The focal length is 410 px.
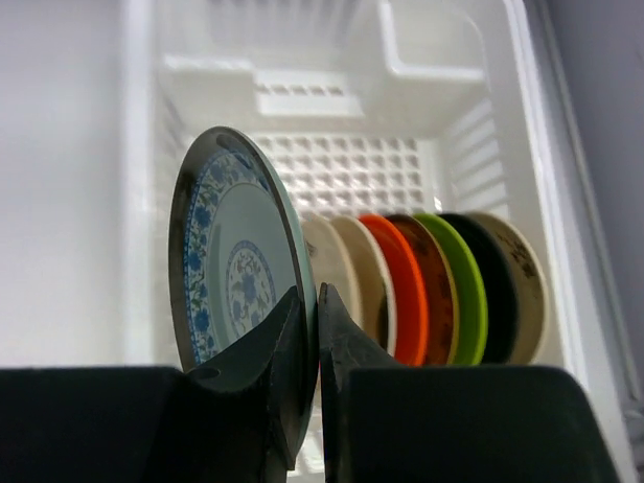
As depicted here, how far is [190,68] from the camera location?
33.5 cm

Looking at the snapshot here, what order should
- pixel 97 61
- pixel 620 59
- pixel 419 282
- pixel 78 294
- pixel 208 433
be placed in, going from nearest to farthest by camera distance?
pixel 208 433 < pixel 419 282 < pixel 78 294 < pixel 97 61 < pixel 620 59

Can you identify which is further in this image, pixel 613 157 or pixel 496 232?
pixel 613 157

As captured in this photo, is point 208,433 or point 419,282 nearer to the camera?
point 208,433

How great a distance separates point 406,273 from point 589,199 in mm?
372

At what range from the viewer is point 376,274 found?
27.6cm

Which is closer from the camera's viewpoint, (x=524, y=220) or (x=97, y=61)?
(x=524, y=220)

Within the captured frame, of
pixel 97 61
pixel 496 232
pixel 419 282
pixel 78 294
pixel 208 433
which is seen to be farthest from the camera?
pixel 97 61

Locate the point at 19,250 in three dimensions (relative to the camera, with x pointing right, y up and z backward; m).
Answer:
(-0.274, -0.008, -0.374)

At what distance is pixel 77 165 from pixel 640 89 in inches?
23.88

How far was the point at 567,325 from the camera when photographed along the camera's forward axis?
299mm

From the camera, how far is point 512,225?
0.338 meters

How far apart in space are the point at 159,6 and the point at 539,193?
318 millimetres

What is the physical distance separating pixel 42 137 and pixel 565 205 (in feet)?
1.896

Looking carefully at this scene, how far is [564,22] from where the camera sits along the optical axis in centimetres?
54.3

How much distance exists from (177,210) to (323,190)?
0.728 feet

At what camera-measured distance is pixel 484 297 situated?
0.920 ft

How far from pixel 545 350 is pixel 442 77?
0.247 m

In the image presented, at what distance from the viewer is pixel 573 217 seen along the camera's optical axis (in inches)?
19.58

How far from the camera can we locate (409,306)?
274mm

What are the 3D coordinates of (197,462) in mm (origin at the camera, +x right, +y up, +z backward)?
(-10, -18, -34)

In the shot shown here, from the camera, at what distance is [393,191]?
1.470 feet

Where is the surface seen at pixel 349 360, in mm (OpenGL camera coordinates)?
(6, -24, -83)
